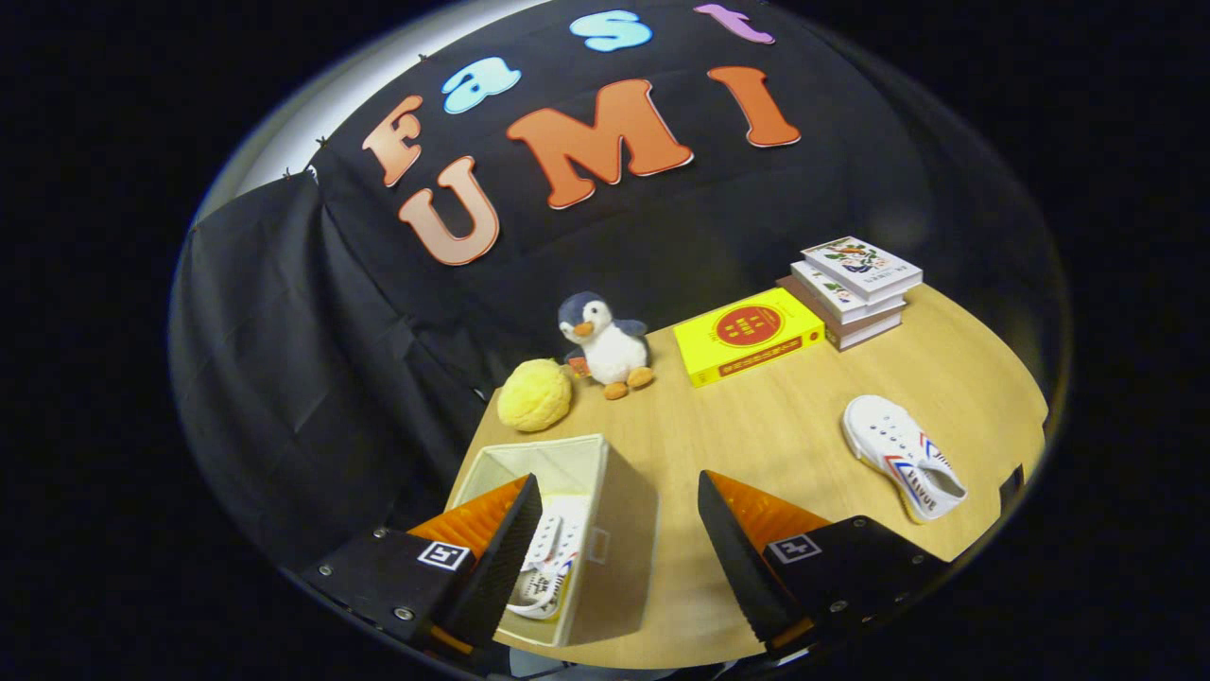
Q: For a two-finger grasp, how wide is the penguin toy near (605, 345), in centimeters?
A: 12.9 centimeters
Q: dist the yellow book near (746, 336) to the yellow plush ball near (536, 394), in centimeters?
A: 40.7 centimeters
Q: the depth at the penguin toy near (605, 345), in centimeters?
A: 57.0 centimeters
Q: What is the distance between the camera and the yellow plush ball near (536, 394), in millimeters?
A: 561 millimeters
